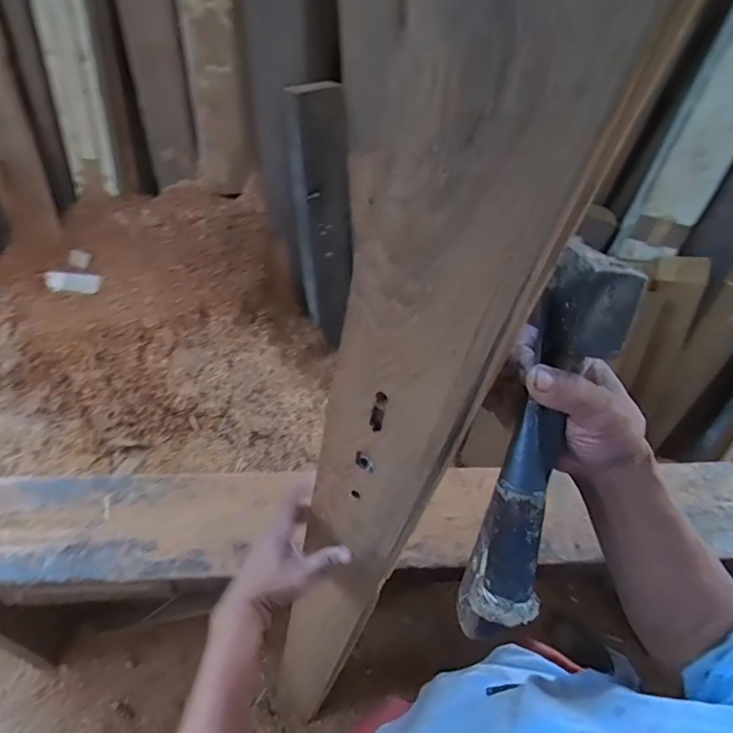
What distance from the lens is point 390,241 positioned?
0.993 ft

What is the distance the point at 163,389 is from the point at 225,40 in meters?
0.76

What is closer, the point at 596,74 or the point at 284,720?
the point at 596,74

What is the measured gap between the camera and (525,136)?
0.750ft

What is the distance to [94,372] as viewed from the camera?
1.15 meters

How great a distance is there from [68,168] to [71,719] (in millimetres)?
1327

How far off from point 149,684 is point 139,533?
0.68 meters

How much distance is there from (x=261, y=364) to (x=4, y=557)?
617mm

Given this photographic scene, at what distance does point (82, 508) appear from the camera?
2.780 ft

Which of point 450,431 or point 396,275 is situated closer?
point 396,275

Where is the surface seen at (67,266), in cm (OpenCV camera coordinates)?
(-73.1, -24.4, 120.8)

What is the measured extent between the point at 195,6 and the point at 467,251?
1.03m

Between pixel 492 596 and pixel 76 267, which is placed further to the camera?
pixel 76 267

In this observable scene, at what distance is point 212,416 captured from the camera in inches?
46.82

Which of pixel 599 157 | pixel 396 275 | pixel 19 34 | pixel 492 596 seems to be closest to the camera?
pixel 599 157

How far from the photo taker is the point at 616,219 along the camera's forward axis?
111.6 centimetres

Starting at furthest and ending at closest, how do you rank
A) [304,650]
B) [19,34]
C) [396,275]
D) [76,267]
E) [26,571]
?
[76,267], [19,34], [304,650], [26,571], [396,275]

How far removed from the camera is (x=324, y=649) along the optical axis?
889 millimetres

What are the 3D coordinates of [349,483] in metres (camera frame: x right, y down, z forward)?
(-0.017, 0.116, 0.492)

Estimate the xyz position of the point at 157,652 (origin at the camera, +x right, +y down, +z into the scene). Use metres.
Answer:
(-0.533, 0.728, 1.257)

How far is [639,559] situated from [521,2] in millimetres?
389

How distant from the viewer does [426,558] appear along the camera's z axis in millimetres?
823

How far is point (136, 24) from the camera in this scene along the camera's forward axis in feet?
3.27
